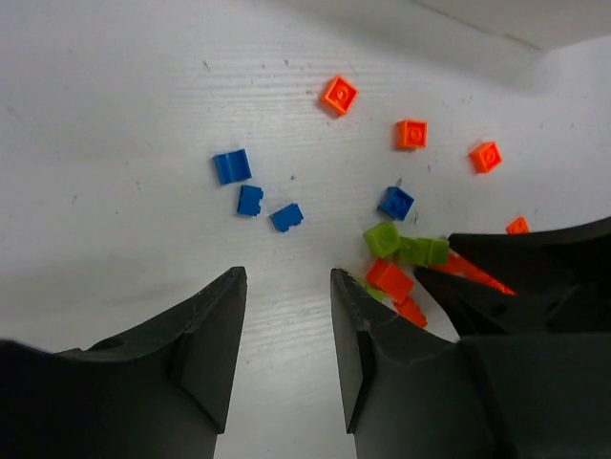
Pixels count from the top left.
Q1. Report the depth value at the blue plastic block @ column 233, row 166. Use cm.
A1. around 19.5 centimetres

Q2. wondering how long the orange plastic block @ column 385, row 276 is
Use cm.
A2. around 2.7 centimetres

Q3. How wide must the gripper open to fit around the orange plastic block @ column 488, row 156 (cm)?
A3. around 1.9 centimetres

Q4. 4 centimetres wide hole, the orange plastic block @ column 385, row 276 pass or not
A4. yep

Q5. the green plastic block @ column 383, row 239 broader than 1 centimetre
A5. yep

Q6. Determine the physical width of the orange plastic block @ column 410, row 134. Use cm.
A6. around 1.9 centimetres

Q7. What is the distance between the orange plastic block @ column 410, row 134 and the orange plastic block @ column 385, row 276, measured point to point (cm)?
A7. around 8.8 centimetres

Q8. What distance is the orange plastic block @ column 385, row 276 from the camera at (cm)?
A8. around 22.4 centimetres

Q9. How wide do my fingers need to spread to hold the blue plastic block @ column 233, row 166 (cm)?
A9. around 1.6 centimetres

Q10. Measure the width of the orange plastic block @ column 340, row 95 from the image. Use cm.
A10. around 1.7 centimetres

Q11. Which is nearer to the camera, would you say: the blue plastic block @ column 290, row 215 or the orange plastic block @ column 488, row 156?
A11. the blue plastic block

